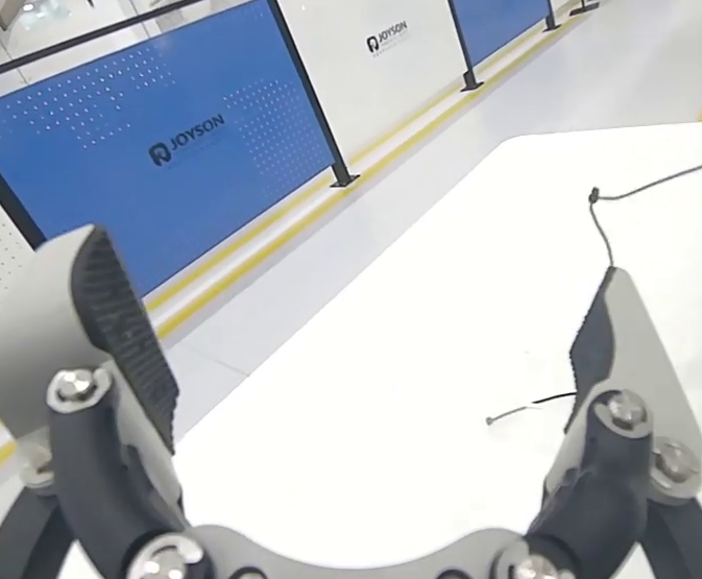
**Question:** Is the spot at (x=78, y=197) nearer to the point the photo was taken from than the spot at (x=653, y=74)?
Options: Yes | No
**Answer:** Yes

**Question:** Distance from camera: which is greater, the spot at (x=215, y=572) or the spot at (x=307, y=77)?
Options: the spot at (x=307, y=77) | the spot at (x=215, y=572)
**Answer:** the spot at (x=307, y=77)

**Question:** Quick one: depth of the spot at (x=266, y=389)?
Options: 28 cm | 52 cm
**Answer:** 52 cm

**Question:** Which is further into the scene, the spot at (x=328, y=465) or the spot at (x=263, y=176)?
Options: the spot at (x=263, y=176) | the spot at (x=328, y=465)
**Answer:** the spot at (x=263, y=176)

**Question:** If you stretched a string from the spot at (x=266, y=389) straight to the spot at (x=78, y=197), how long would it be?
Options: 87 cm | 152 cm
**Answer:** 152 cm

